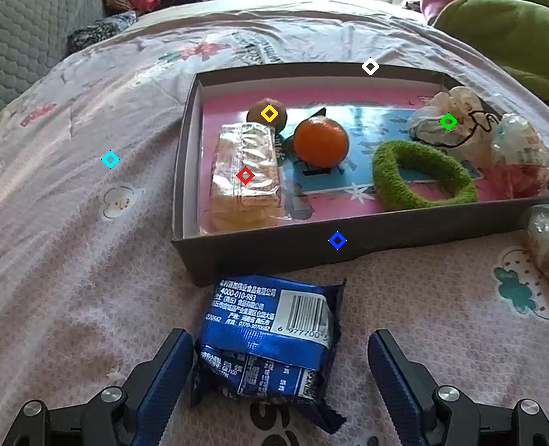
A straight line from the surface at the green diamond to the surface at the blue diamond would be 17.0 cm long.
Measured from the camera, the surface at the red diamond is 16.4 cm away.
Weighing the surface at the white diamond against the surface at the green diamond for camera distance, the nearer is the surface at the green diamond.
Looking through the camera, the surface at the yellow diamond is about 21.9 cm away.
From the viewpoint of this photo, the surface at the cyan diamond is 22.6 cm away.
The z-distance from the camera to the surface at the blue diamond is 14.5 cm.
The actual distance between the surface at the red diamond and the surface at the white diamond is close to 24.1 cm.
